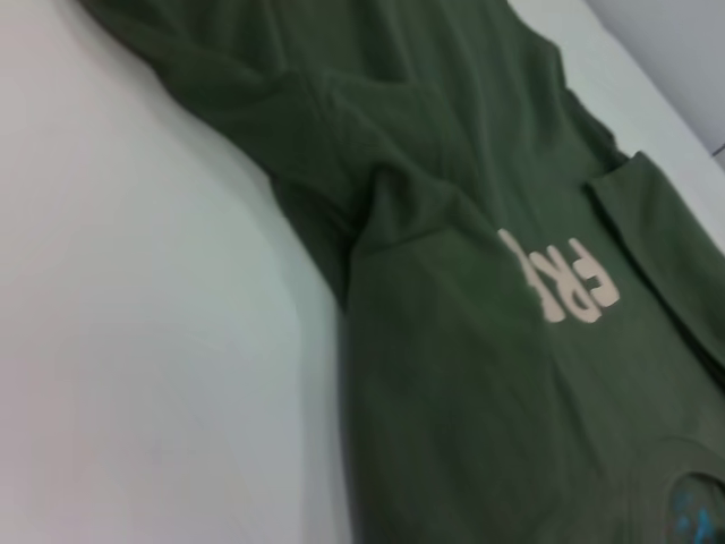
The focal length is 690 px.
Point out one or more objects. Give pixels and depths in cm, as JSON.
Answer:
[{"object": "shirt", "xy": [476, 285], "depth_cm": 26.5}]

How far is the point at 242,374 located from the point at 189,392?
0.80 inches

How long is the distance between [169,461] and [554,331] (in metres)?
0.224

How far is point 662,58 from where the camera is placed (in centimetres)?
90.7

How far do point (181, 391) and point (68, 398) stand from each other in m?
0.032

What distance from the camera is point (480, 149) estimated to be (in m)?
0.411

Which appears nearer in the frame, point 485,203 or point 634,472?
point 634,472

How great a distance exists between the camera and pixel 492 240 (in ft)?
0.932

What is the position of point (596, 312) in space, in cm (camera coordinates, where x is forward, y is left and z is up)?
(39.3, -13.6, -2.0)

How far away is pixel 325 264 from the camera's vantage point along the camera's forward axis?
26.9 centimetres

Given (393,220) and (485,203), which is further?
(485,203)

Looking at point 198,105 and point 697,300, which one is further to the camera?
point 697,300

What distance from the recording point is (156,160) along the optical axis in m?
0.248

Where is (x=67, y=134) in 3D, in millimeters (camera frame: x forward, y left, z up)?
(229, 95, 47)

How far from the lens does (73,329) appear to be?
0.619 feet

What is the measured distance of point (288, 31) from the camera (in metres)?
0.360

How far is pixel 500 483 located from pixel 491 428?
0.69 inches

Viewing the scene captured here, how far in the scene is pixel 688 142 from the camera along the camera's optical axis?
2.668 ft
